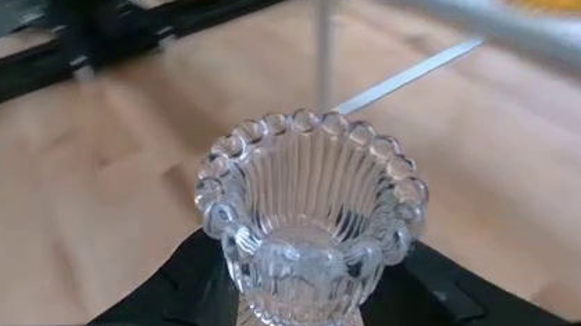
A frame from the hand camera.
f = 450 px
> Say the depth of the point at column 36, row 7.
About 71.4 centimeters.
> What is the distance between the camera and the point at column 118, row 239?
Around 34.0 centimeters.
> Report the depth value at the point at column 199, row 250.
I'd estimate 8.3 centimeters.
